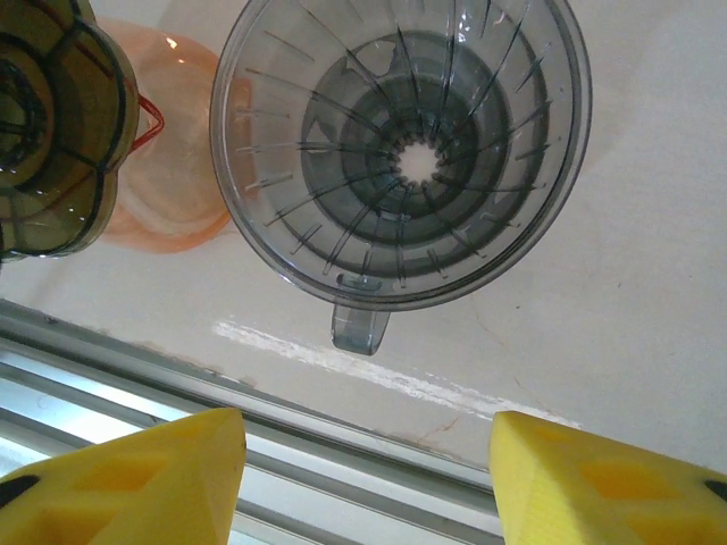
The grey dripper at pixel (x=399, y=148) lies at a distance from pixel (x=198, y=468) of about 162 mm.
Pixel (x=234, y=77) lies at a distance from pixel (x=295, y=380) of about 148 mm.
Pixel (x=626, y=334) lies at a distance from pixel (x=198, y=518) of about 181 mm.
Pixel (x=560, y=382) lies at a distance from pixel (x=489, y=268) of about 104 mm.
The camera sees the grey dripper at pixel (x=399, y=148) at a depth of 200 mm.
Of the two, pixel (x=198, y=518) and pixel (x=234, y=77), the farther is pixel (x=234, y=77).
